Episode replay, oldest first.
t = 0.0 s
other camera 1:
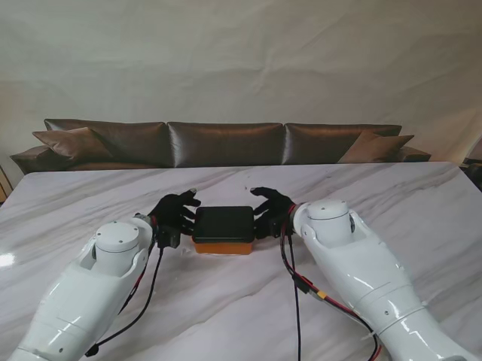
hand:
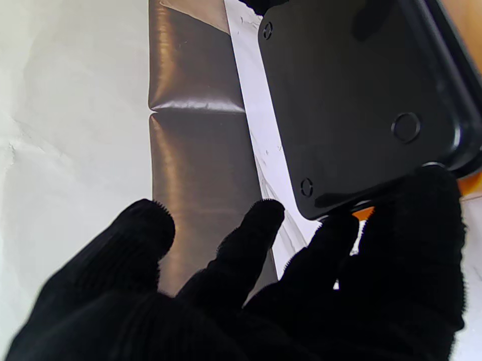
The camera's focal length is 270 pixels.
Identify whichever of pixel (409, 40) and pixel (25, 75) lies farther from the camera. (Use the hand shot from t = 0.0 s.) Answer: pixel (25, 75)
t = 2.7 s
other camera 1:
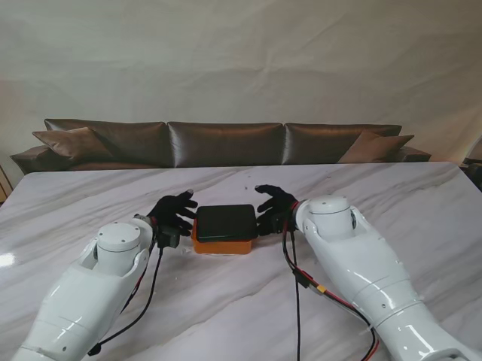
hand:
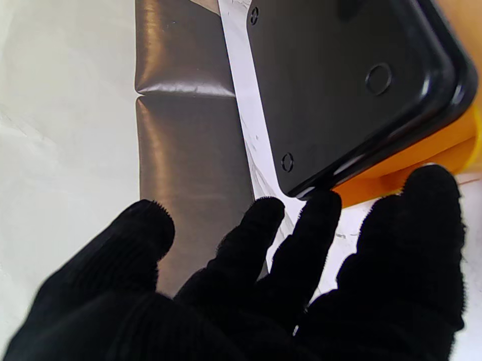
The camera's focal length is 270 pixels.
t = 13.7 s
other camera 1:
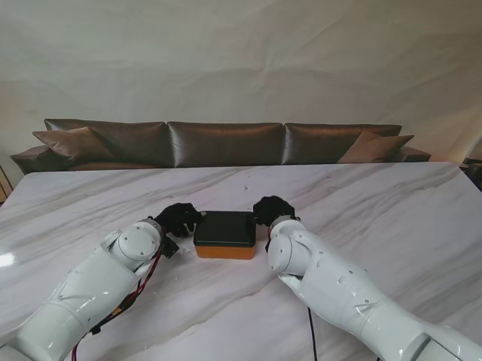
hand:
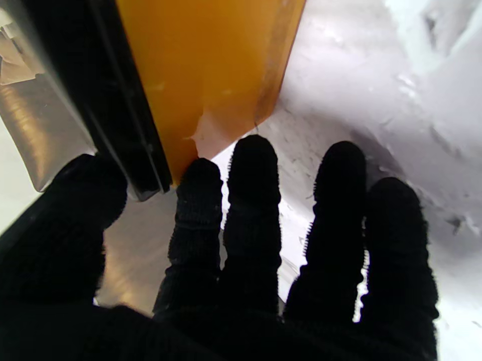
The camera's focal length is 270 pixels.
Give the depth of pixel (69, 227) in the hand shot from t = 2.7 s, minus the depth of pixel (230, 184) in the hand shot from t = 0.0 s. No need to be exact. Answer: -105 mm
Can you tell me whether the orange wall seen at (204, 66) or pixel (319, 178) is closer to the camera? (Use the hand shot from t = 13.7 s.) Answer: the orange wall seen at (204, 66)
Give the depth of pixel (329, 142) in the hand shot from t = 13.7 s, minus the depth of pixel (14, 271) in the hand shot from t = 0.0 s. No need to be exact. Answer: -228 mm
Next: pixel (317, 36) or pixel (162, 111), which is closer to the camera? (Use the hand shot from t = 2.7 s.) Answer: pixel (317, 36)
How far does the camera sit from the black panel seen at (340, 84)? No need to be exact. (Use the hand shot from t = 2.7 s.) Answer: approx. 126 mm
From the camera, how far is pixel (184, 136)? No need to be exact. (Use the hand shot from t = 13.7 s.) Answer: approx. 91 mm
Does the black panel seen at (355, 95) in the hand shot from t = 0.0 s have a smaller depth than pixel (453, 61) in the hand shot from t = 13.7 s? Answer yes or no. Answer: no
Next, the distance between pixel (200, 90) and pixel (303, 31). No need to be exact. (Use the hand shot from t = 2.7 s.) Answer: approx. 394 mm
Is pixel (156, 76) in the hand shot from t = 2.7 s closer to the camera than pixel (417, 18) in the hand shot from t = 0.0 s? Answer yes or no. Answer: no
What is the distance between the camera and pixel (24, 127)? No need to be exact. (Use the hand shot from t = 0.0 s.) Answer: approx. 406 mm
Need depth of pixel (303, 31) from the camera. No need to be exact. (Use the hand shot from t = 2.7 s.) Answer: approx. 151 mm
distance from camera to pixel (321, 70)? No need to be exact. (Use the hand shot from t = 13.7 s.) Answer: approx. 98 mm
